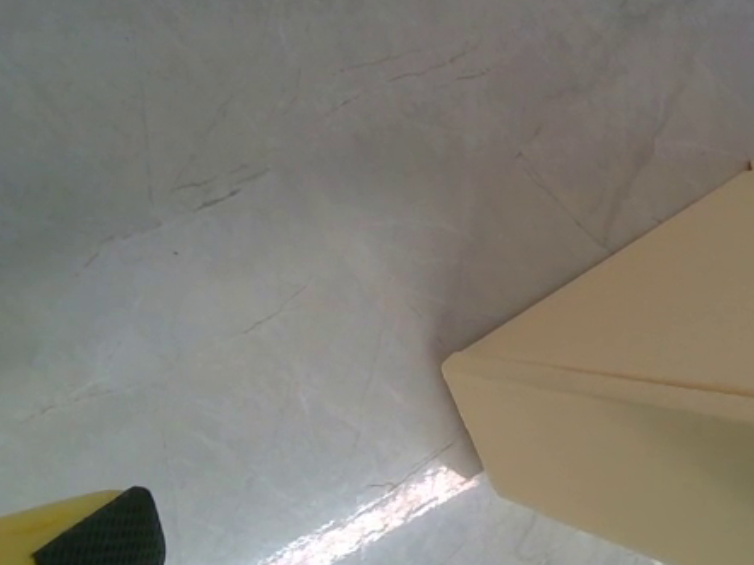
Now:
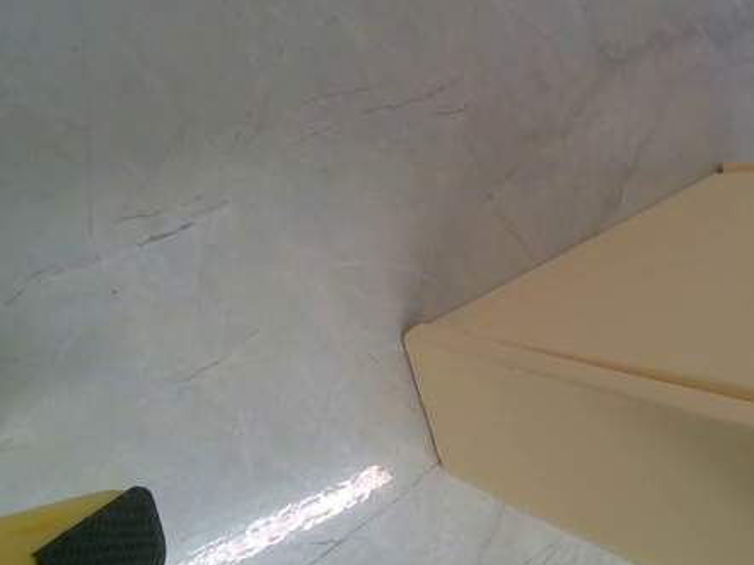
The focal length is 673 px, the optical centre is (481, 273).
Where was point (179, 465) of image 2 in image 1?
[244, 410]
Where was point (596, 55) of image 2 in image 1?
[616, 12]
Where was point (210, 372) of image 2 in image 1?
[266, 325]
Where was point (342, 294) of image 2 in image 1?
[382, 251]
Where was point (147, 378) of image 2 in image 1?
[210, 330]
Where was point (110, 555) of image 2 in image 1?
on the gripper
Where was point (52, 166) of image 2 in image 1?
[114, 143]
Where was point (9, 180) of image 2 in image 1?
[79, 156]
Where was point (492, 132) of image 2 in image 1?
[516, 92]
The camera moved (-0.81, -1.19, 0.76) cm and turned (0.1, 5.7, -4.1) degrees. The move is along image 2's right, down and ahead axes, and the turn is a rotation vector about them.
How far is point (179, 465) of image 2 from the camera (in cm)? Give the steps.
Match in image 1: (244, 410)
Lens distortion: small
Without the rotation = (244, 410) rotated by (-0.1, -5.7, 4.1) degrees = (156, 397)
Disparity in y = 397 - 465 = -68 px
Pixels from centre = 397 - 273 = 124 px
Depth = (focal length × move down - pixels from centre × move ahead) / disparity = (673 × (-1.19) - 124 × 0.76) / (-68) = (-800.87 - 94.24) / (-68) = -895.11 / (-68) = 13.2 cm
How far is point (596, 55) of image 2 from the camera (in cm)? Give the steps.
Match in image 1: (616, 12)
Lens distortion: small
Without the rotation = (616, 12) rotated by (-0.1, -5.7, 4.1) degrees = (565, 25)
Disparity in x = 565 - 596 = -31 px
Pixels from centre = 565 - 481 = 84 px
Depth = (focal length × move right - pixels from centre × move ahead) / disparity = (673 × (-0.81) - 84 × 0.76) / (-31) = (-545.13 - 63.84) / (-31) = -608.97 / (-31) = 19.6 cm
